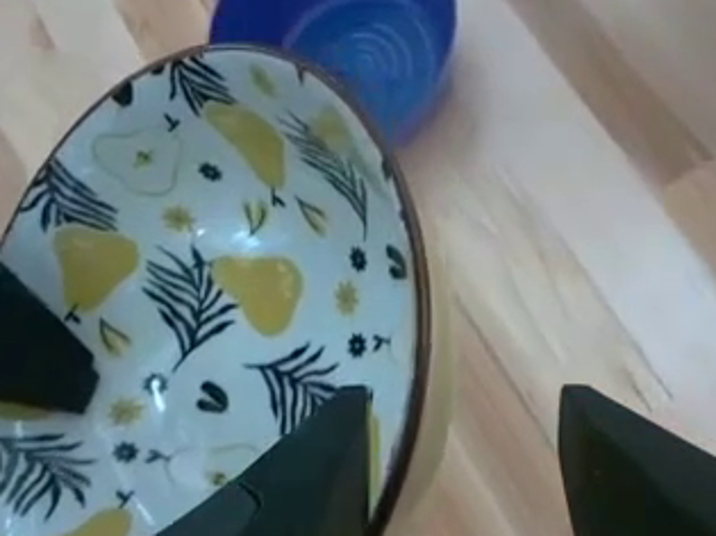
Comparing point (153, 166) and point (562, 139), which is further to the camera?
point (562, 139)

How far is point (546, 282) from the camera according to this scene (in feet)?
1.086

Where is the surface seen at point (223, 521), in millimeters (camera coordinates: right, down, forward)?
(-12, 23, 66)

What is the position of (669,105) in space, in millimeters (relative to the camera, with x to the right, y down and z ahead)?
(143, -75, 332)

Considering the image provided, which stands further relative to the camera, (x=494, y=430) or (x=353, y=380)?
(x=494, y=430)

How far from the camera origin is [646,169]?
32.9 cm

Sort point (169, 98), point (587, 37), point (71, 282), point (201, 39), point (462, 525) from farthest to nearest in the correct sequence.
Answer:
point (201, 39) → point (587, 37) → point (462, 525) → point (71, 282) → point (169, 98)

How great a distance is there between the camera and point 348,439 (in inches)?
3.37

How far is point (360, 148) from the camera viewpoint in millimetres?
136

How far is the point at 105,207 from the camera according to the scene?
0.576 feet

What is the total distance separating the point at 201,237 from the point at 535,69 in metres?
0.234

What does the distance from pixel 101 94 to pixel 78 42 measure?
40 millimetres

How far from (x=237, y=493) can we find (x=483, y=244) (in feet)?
0.928

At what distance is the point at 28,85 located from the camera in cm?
44.8

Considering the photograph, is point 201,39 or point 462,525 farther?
point 201,39

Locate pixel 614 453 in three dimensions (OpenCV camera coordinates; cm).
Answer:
(2.9, 2.1, 8.2)

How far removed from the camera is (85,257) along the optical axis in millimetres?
180

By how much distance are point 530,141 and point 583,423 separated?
27.3cm

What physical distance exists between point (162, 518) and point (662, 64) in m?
0.293

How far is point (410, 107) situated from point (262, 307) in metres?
0.207

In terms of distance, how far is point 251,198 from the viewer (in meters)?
0.170

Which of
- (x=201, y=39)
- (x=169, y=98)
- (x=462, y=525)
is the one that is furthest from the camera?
(x=201, y=39)

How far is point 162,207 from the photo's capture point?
6.86 inches
